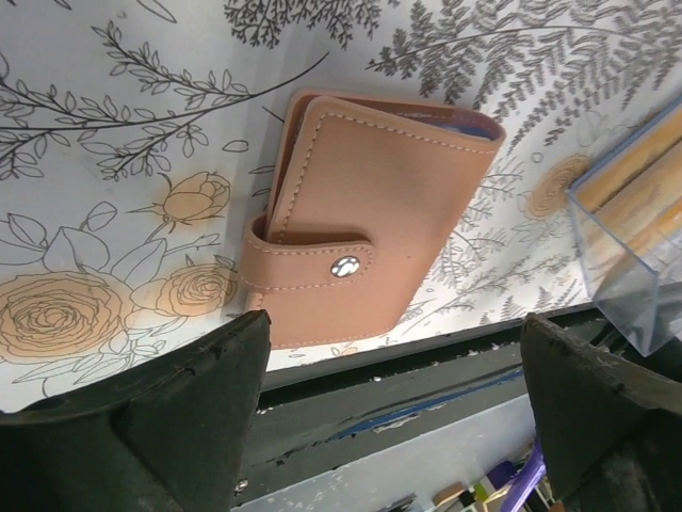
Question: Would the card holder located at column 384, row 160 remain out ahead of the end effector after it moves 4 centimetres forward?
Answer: Nope.

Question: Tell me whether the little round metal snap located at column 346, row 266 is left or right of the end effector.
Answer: Left.

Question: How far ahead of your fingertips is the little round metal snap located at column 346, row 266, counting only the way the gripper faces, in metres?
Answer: 0.018 metres.

